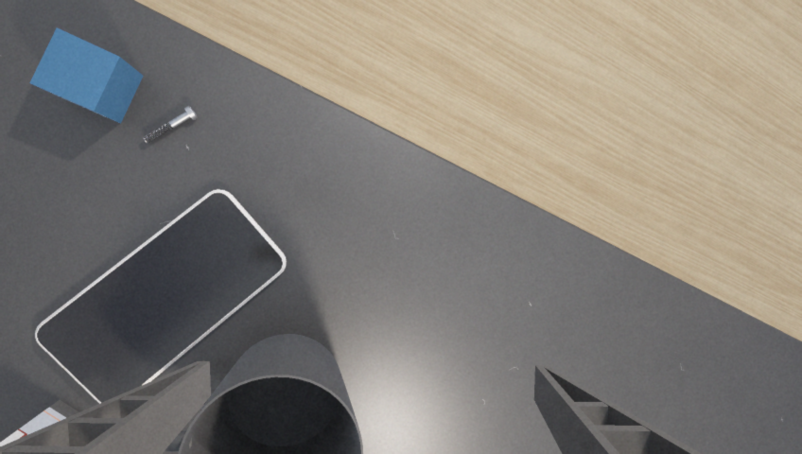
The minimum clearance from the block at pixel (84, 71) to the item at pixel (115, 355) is 7.2 cm.
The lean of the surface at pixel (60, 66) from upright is 90 deg.
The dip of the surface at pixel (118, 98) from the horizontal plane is 90 deg.
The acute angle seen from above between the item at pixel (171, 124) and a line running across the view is 34 deg.
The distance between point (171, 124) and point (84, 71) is 5.3 cm.
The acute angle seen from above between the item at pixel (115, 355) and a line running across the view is 40 deg.
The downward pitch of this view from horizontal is 79 deg.
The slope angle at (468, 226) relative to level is 0 deg.
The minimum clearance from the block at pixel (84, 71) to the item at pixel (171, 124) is 1.8 cm.
